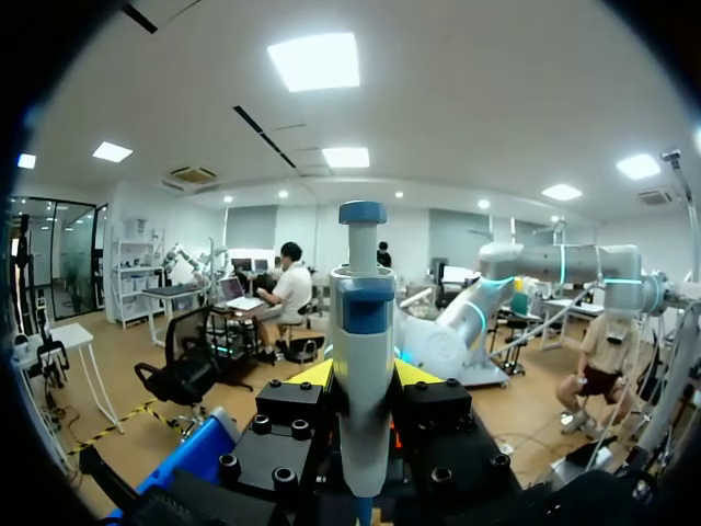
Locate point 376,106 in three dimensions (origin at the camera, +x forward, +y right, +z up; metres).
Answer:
(1.761, 0.143, 1.556)

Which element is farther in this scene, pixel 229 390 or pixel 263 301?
pixel 263 301

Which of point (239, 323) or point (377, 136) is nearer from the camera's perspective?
point (377, 136)

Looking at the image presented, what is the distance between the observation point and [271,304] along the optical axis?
7.780 ft

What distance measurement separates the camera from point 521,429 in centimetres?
119.5

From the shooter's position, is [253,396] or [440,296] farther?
[440,296]

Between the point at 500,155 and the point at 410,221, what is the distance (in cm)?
307.5

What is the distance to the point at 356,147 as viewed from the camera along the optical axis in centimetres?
265.6

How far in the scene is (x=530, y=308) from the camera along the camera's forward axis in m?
3.47

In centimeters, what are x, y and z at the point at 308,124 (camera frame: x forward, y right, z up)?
(205.8, -55.7, 158.5)

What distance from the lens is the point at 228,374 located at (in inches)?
77.19

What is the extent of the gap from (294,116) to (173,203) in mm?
3804

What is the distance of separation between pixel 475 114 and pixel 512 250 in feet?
6.39

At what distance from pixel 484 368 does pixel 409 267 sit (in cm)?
339.1

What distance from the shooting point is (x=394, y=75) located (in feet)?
4.22

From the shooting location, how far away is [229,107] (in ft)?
4.95

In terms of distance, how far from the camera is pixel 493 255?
54.9 cm
